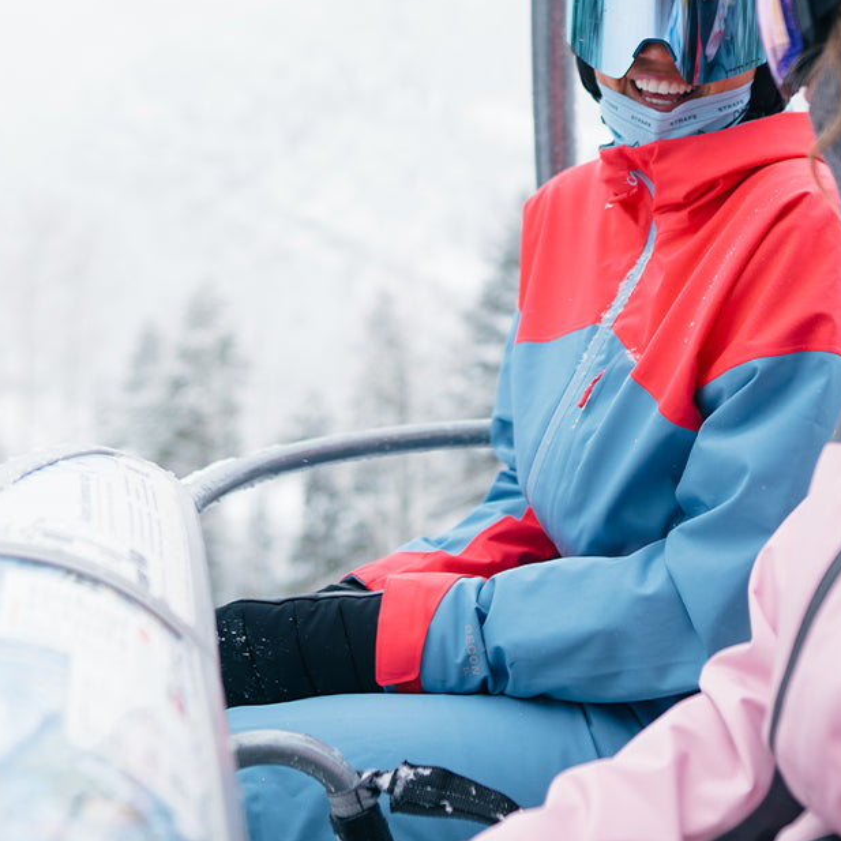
[INFO] depth of the blue jacket sleeve near 656,579: 38.2 inches
[INFO] distance camera to the blue face mask near 674,119: 44.9 inches
[INFO] the mirrored blue goggle lens near 663,15 z distance from camera: 44.3 inches
[INFO] measured depth of the black glove near 299,645: 44.0 inches
